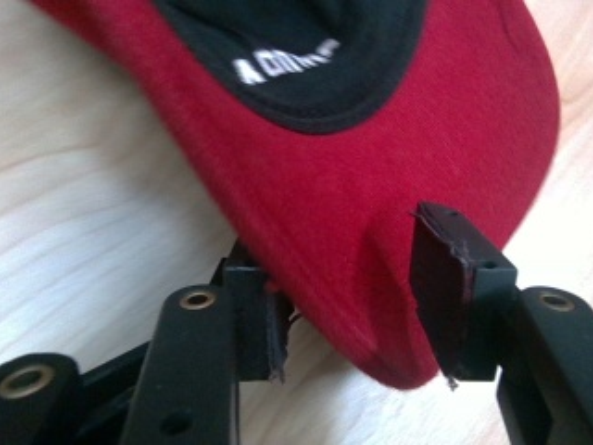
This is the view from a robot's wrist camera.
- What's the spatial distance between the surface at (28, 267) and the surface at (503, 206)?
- roughly 176 mm
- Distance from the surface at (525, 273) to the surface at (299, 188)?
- About 101 mm.
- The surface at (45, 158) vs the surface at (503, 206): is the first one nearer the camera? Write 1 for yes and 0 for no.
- 1
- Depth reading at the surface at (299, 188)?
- It's 128 mm away.
